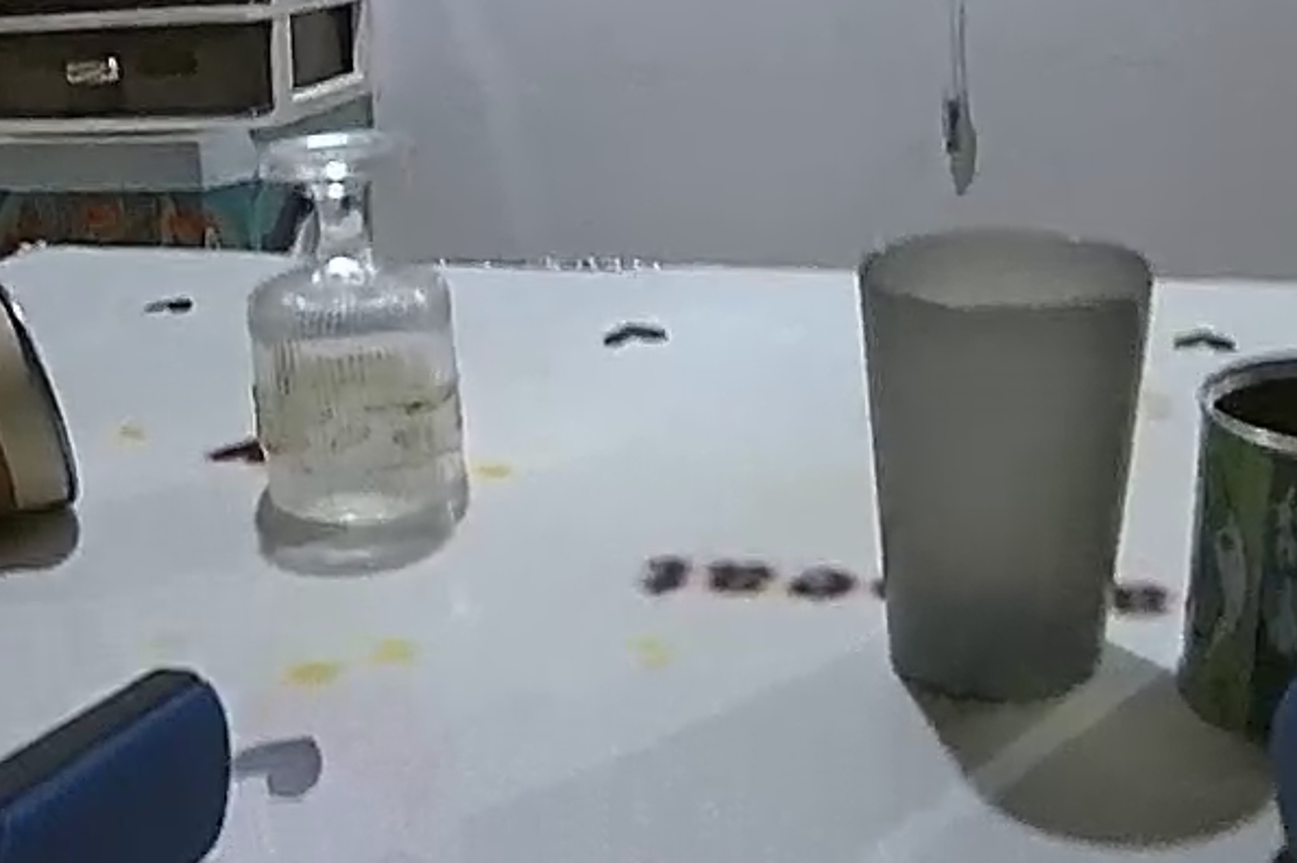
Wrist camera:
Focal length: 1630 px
Query: If this photo were placed immediately to the right of another photo, would the frosted grey tumbler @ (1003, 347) be closer to the join than to this photo's outer edge?
Result: No.
Query: Scanning this image right to left, as in Arabic, would you reach the frosted grey tumbler after or before the centre?
Result: Before.
